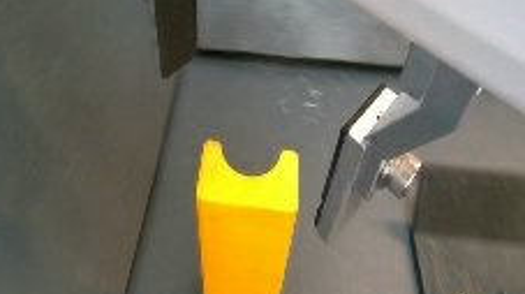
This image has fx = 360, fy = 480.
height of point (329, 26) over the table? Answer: 0.027 meters
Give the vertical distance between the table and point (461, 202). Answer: 0.024 meters
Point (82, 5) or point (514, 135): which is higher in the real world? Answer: point (82, 5)
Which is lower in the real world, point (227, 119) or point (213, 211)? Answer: point (227, 119)
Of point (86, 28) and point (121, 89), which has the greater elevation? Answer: point (86, 28)
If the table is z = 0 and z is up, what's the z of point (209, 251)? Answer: 0.065 meters
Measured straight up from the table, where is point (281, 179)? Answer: 0.100 meters
